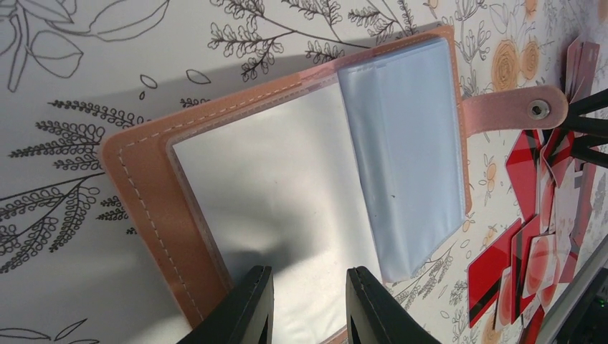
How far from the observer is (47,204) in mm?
72

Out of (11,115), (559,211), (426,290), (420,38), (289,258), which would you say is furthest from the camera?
(559,211)

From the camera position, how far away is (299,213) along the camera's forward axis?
0.352 ft

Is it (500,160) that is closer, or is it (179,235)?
(179,235)

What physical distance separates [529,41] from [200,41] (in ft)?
0.761

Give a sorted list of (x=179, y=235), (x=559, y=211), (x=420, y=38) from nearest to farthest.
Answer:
(x=179, y=235) → (x=420, y=38) → (x=559, y=211)

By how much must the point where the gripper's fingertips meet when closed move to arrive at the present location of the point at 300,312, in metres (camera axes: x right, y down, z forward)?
(-0.004, 0.018, 0.019)

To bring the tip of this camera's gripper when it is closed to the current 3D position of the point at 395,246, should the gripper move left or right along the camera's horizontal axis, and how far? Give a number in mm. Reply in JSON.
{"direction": "right", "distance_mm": 38}

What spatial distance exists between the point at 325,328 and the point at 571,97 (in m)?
0.310

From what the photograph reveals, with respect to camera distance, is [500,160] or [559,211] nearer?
[500,160]

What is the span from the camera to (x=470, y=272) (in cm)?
21.0

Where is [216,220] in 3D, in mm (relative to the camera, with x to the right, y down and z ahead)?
(-26, 14, 91)

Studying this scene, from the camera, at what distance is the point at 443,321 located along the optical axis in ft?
0.646

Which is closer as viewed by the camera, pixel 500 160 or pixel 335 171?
pixel 335 171

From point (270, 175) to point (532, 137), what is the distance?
0.237 metres

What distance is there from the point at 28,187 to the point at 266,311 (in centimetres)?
6.7

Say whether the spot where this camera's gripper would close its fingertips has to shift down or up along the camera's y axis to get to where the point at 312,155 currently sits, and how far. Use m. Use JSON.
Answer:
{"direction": "up", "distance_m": 0.040}

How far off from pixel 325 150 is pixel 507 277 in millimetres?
230

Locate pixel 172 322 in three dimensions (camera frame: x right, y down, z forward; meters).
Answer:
(-0.040, 0.046, 0.093)

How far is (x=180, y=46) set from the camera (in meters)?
0.084

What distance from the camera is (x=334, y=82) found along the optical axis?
10.9 centimetres

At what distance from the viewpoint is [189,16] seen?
0.084m

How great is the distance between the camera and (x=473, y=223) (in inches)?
7.95

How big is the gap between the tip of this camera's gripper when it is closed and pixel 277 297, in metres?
0.019

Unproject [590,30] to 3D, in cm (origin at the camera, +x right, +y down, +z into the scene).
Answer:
(26.6, -13.1, 28.8)

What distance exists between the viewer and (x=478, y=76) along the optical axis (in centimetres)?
18.0

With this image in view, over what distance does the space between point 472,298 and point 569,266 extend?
0.251 meters
